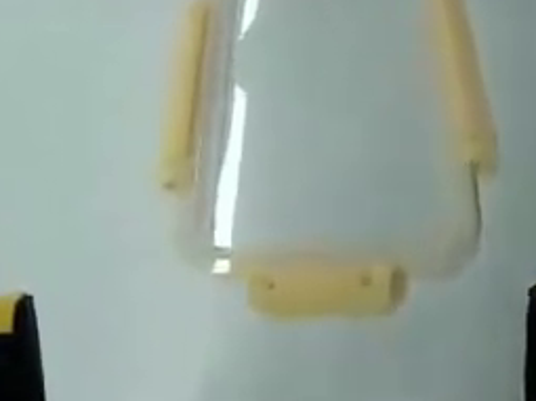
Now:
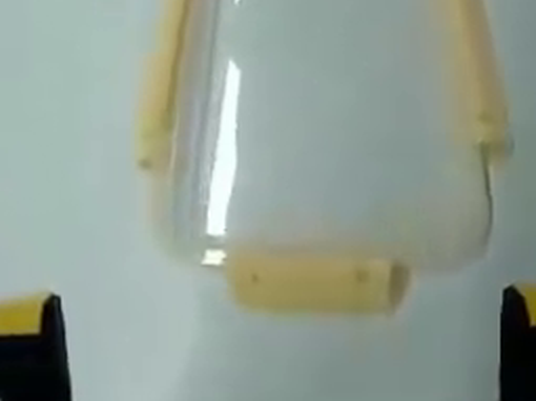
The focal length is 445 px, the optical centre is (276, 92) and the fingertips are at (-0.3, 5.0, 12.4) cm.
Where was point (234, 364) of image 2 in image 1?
[249, 361]
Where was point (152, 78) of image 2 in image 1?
[171, 108]
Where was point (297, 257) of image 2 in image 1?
[306, 266]
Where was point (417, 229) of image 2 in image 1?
[413, 240]
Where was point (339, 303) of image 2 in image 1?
[346, 305]
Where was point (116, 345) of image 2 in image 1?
[137, 348]
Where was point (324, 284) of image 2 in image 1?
[332, 289]
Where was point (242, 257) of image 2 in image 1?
[255, 266]
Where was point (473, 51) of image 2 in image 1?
[464, 79]
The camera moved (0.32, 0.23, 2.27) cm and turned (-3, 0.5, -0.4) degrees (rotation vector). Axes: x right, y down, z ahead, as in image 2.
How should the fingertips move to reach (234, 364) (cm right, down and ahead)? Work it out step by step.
Same point in image 1: (249, 361)
Lens distortion: too large to triangulate
Depth by eye ≈ 15.4 cm
Right of the camera ≈ -1.7 cm
Down from the camera ≈ 10.9 cm
Offset = (right, down, depth) − fingertips = (-1.7, 10.9, 15.4) − (-0.3, 5.0, 12.4) = (-1.4, 5.9, 3.0) cm
Would the fingertips close on that exact spot? no
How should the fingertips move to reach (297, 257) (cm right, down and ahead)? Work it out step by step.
Same point in image 1: (306, 266)
Lens distortion: too large to triangulate
Depth by eye ≈ 16.6 cm
Right of the camera ≈ 0.8 cm
Down from the camera ≈ 6.5 cm
Offset = (right, down, depth) − fingertips = (0.8, 6.5, 16.6) − (-0.3, 5.0, 12.4) = (1.1, 1.5, 4.2) cm
Would the fingertips close on that exact spot? no
